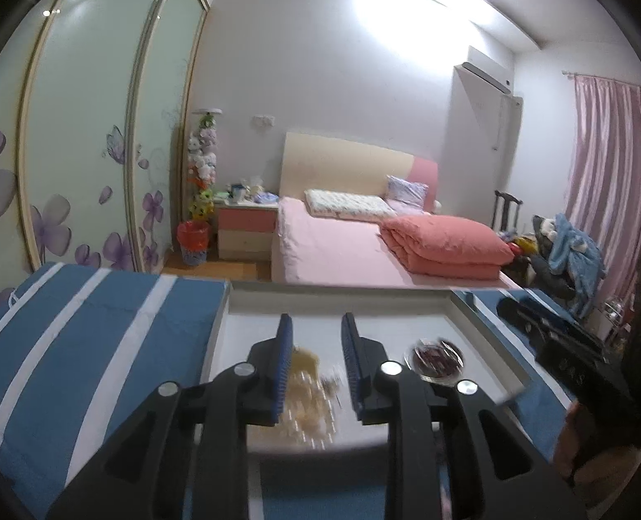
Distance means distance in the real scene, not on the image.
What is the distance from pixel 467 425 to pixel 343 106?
2.270 meters

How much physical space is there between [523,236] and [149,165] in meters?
3.067

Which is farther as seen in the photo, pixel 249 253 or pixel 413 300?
pixel 249 253

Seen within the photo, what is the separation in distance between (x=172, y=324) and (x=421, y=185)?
233.9cm

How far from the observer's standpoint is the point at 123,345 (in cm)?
19.8

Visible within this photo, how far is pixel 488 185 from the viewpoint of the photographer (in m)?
2.419

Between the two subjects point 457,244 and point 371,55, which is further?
point 371,55

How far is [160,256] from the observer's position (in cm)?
161.3

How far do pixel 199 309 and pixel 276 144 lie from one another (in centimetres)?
194.0

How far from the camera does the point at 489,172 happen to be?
7.722ft

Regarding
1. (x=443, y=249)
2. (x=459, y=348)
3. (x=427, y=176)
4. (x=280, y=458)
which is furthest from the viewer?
(x=427, y=176)

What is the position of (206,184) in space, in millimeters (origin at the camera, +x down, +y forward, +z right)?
(-588, 1779, -885)

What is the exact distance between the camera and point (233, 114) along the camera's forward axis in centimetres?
174.2

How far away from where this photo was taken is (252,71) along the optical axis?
1605mm

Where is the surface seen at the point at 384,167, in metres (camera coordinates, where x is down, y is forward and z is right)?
(-0.812, 2.087, 0.567)

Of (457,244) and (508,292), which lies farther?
(457,244)

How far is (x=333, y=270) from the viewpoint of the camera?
1.107m

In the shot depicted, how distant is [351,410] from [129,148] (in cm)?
149.0

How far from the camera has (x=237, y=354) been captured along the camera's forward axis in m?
0.233

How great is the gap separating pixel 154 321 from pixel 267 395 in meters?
0.250

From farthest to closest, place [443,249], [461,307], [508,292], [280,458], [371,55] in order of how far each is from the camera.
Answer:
[371,55] → [443,249] → [508,292] → [461,307] → [280,458]

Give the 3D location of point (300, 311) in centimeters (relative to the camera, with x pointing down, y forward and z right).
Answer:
(6.4, 30.9, -2.4)

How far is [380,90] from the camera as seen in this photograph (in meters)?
1.839
